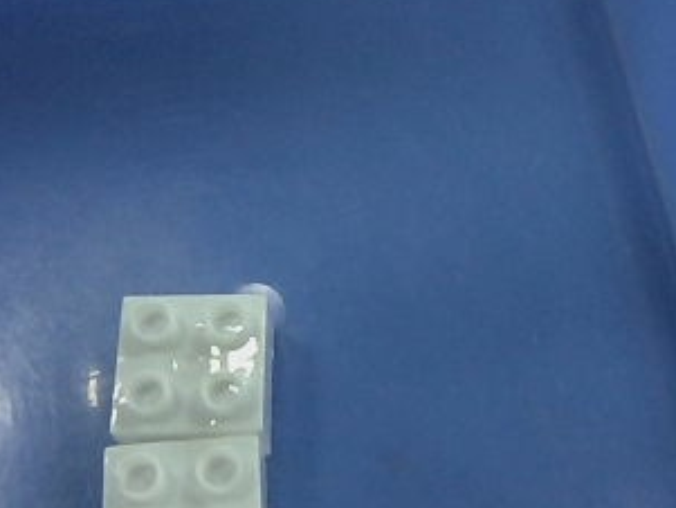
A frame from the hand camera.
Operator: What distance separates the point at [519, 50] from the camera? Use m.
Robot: That's 0.29 m.
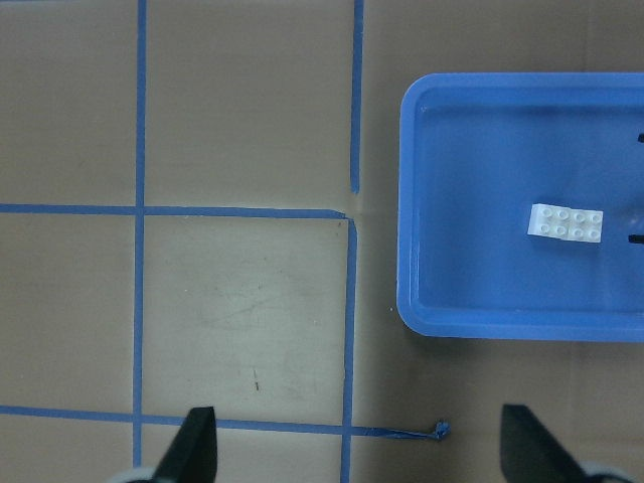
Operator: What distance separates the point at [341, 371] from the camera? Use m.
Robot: That's 0.52 m.
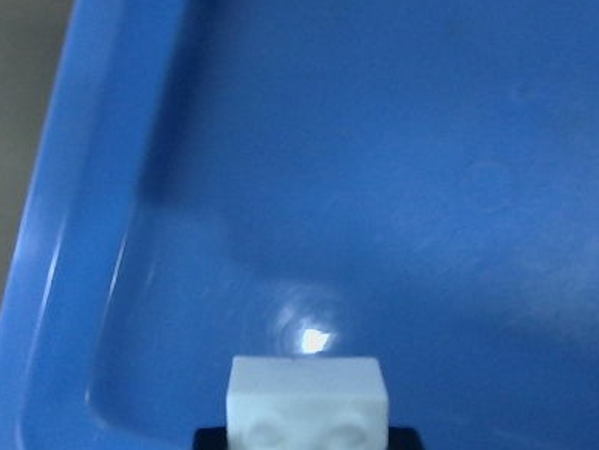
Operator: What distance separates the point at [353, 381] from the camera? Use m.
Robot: That's 0.15 m.
